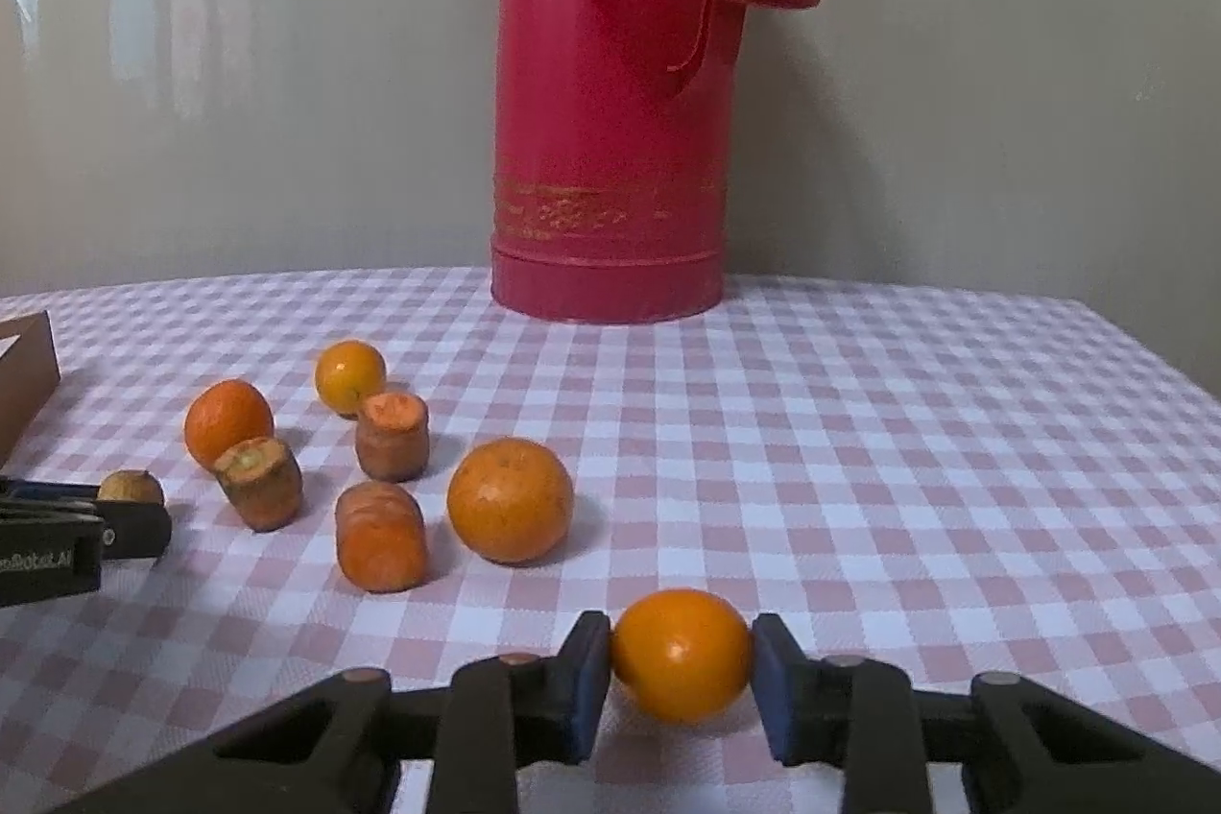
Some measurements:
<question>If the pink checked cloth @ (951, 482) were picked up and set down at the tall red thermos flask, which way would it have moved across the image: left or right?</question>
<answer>left</answer>
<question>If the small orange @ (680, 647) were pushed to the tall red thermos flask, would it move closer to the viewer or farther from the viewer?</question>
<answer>farther</answer>
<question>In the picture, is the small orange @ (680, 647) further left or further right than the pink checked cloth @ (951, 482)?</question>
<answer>left</answer>
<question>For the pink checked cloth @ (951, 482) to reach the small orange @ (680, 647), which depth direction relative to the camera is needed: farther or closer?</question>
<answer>closer</answer>
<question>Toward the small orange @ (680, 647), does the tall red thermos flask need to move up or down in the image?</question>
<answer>down</answer>
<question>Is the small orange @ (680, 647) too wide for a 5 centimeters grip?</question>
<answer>no</answer>
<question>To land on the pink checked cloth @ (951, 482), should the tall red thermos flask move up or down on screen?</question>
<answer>down</answer>
